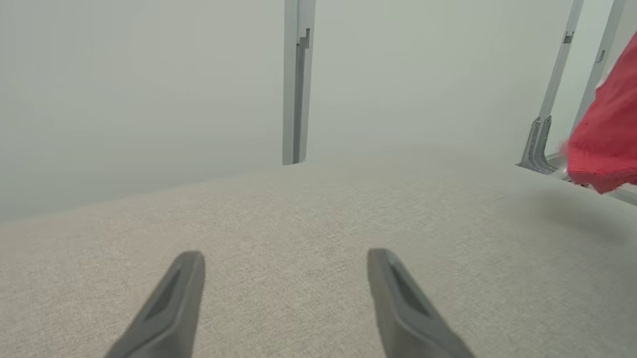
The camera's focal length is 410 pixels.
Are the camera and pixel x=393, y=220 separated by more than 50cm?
nope

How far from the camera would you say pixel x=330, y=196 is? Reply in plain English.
Looks like 41.7cm.

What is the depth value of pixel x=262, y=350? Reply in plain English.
Looks like 21.4cm.

